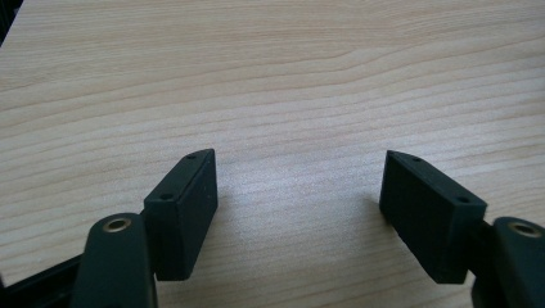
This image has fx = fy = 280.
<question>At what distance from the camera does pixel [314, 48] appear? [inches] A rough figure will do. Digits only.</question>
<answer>6</answer>
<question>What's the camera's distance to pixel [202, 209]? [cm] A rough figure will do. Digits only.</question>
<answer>8</answer>
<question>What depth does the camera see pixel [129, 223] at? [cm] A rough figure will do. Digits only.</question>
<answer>6</answer>
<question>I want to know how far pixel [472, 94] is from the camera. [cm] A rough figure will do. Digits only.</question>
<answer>14</answer>
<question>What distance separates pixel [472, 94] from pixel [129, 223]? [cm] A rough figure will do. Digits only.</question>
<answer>16</answer>
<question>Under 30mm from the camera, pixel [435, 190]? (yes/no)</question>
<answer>no</answer>
